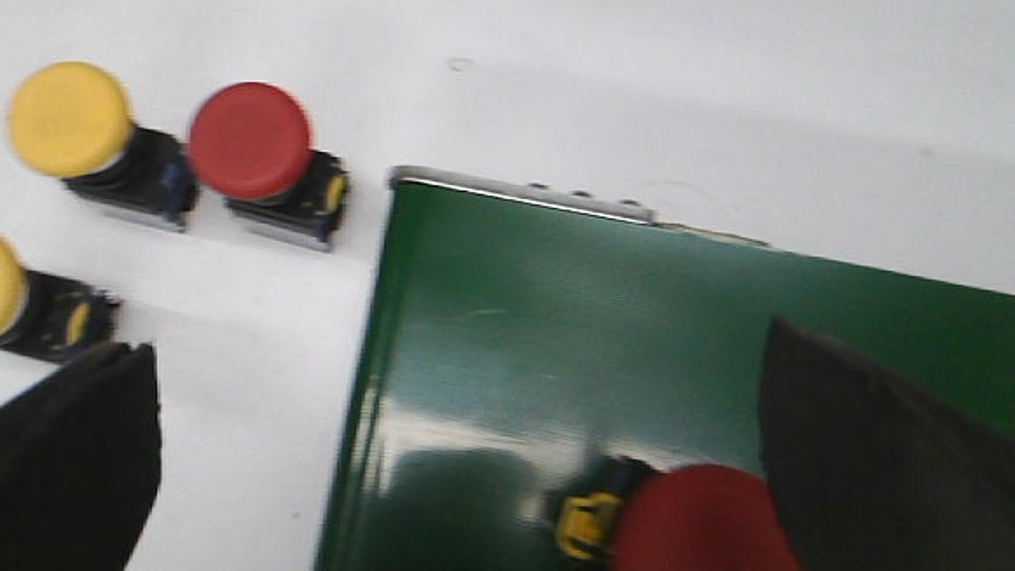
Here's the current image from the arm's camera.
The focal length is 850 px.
To pick up the red button at (252,135), how wide is it across? Use cm. Round it.
Answer:
4
Range to the red button at (252,135)? Use cm. Round it.
Answer:
26
